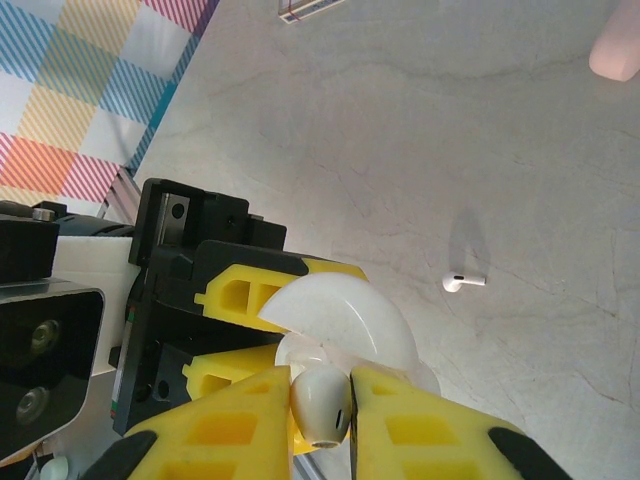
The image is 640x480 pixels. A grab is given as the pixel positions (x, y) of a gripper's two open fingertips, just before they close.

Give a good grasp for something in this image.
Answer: [[436, 293], [474, 268]]

